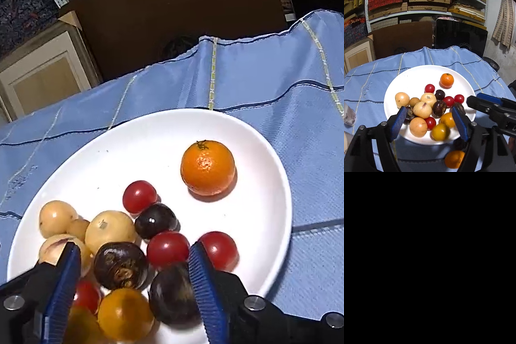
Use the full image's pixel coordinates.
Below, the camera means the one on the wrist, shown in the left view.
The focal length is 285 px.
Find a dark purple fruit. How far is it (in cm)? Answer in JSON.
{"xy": [173, 294], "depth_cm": 16.2}
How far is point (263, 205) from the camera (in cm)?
19.4
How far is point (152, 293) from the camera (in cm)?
16.6
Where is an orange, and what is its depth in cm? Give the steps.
Pixel: (207, 167)
Edge pixels: (208, 140), (208, 198)
Size in pixels = 198 - 140 = 58 px
Physical size: about 4.6 cm
Depth = focal length * physical size / size in pixels = 285 * 4.6 / 58 = 22.6 cm
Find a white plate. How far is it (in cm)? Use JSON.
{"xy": [156, 126], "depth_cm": 30.1}
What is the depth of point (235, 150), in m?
0.235
